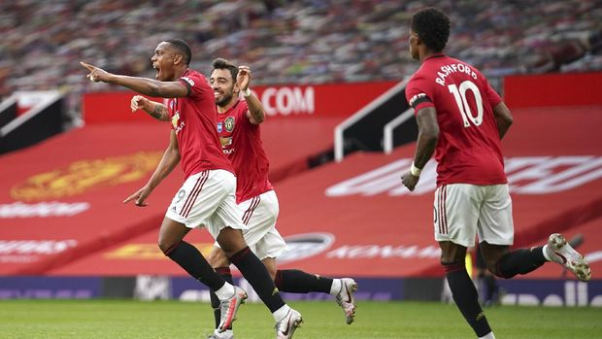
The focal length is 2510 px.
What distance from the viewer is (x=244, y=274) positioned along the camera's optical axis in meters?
18.3

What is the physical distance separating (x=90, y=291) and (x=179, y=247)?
19500 millimetres

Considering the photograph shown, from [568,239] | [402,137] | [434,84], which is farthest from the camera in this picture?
[402,137]

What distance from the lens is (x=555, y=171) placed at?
1431 inches

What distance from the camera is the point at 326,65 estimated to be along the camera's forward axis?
148 ft

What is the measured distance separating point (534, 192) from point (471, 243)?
20230mm

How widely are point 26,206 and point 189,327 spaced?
18.7m

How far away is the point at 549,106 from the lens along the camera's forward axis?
3850cm

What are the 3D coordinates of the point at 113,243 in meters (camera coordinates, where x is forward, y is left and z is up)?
(39.62, 2.96, -1.16)

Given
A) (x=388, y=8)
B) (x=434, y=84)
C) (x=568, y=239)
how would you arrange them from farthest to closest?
(x=388, y=8), (x=568, y=239), (x=434, y=84)

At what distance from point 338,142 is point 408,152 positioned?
71.9 inches

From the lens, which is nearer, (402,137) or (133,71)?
(402,137)

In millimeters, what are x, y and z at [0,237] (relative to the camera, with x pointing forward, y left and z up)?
(40937, 4898, -1108)

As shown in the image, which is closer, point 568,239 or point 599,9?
point 568,239

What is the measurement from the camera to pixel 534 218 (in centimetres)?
3478

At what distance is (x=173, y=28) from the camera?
52125mm

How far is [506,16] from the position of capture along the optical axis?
145ft

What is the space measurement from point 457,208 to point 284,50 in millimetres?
32173

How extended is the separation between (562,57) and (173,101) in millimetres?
22143

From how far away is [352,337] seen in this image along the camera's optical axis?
21516 mm

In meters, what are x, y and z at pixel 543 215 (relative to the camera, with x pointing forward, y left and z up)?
(34.81, -3.36, -0.63)

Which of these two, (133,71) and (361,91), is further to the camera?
(133,71)

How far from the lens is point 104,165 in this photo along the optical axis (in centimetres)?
4375
